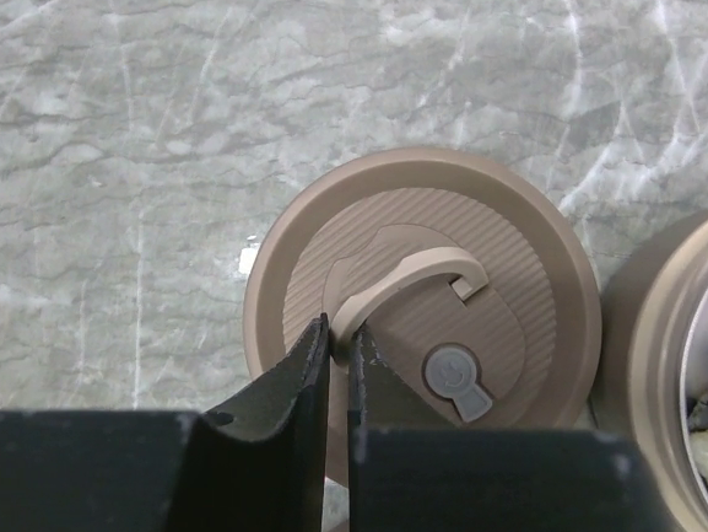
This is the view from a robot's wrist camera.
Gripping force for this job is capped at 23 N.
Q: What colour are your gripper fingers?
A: Black
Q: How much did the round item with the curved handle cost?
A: Can't tell from the photo
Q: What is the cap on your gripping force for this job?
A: My gripping force is capped at 23 N.
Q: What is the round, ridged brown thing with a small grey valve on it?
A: A container lid
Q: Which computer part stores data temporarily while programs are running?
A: RAM
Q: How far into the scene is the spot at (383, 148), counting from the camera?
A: 181 mm.
